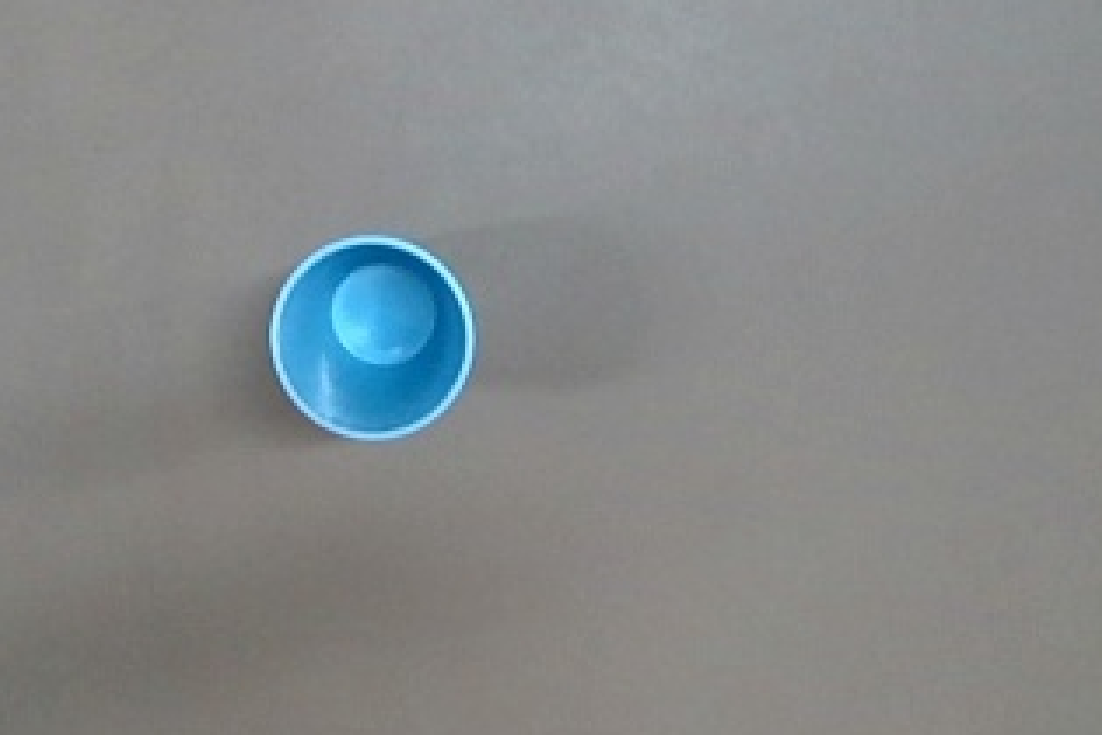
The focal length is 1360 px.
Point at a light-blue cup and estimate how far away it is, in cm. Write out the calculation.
Pixel: (372, 334)
Edge pixels: (271, 337), (474, 337)
Apparent size = 474 - 271 = 203 px
Real size ~ 8.8 cm
Depth = focal length * real size / apparent size = 1360 * 8.8 / 203 = 59.0 cm
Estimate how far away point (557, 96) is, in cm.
61.4
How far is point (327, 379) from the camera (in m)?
0.603
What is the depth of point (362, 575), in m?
0.635
